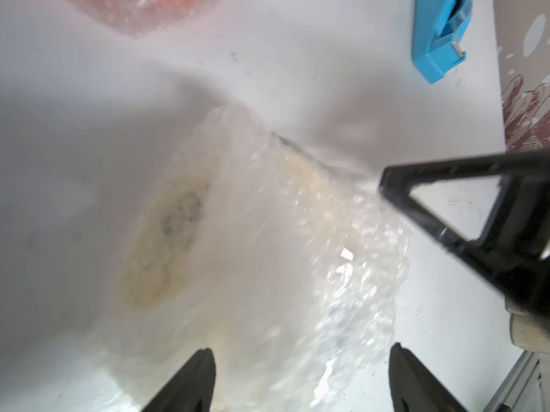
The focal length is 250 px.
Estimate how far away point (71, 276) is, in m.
0.11
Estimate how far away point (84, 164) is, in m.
0.11
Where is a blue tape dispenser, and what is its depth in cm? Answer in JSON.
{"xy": [442, 17], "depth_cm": 28.1}
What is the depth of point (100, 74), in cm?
11.6
